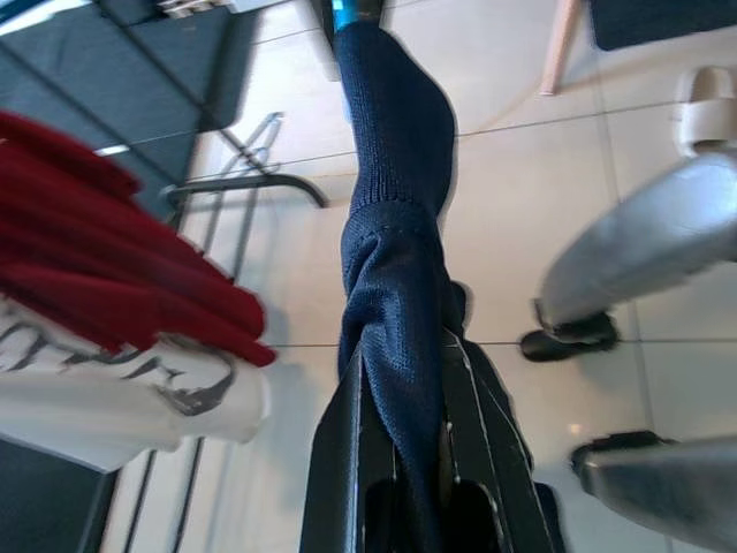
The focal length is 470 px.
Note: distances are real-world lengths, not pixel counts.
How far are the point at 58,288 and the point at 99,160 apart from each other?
295 mm

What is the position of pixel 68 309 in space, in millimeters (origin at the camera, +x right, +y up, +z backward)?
(-349, -39, -534)

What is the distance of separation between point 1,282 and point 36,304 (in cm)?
3.9

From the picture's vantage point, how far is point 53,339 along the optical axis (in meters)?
0.532

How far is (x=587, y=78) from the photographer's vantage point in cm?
111.7

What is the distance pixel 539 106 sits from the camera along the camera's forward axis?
3.714 feet

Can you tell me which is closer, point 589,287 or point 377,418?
point 377,418

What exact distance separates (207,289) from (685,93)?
1.058 metres

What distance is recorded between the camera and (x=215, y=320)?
75.0cm

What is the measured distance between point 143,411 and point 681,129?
110.4 centimetres

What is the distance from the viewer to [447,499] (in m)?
0.065

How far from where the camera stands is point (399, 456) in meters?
0.065

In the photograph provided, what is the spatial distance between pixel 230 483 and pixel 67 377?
0.591 m

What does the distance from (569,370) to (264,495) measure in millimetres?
671

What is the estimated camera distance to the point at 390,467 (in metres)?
0.062

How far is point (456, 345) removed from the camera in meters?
0.085

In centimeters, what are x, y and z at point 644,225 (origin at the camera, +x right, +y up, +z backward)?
(23.3, 4.3, -40.4)

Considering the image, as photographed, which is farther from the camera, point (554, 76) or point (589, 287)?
point (554, 76)

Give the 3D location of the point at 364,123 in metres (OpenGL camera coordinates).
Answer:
(-0.002, 0.041, -0.126)

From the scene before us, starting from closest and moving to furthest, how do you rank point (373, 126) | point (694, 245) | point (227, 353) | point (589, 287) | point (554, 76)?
point (373, 126), point (694, 245), point (589, 287), point (227, 353), point (554, 76)

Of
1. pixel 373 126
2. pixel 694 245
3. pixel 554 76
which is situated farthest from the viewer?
pixel 554 76

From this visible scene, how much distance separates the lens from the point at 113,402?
1.931ft

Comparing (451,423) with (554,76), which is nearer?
(451,423)
